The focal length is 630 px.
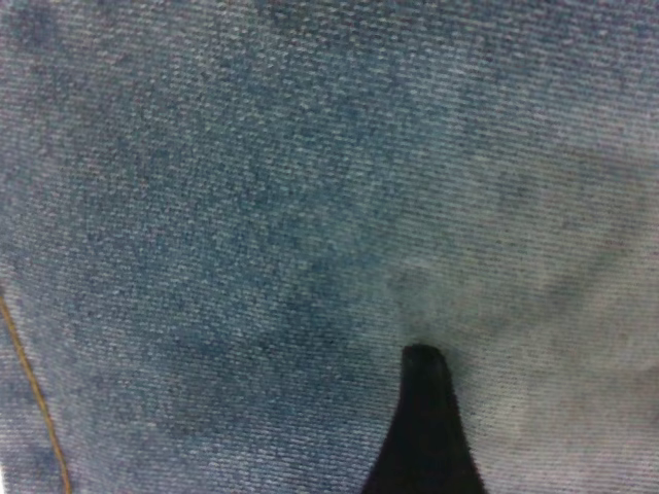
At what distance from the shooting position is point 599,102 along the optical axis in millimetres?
111

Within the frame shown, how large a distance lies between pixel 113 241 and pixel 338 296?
0.045 meters

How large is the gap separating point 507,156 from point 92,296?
3.34 inches

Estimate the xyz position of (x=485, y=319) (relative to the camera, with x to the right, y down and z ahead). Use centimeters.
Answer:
(2.9, 1.3, 12.2)

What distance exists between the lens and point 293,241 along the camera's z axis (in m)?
0.122

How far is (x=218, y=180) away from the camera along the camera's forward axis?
4.72 inches

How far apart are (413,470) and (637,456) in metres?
0.069

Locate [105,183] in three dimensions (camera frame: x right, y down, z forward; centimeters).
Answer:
(-4.4, -1.3, 12.1)

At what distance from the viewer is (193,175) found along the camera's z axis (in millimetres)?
120

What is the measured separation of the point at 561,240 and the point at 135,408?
0.301 feet

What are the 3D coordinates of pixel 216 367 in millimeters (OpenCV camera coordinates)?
(-24, 23, 129)

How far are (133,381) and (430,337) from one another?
0.202ft

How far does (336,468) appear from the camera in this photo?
0.438ft

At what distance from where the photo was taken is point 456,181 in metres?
0.116

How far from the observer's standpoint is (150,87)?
11.7cm

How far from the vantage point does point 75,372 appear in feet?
0.432

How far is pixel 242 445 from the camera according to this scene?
5.25 inches

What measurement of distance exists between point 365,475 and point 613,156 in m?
0.080
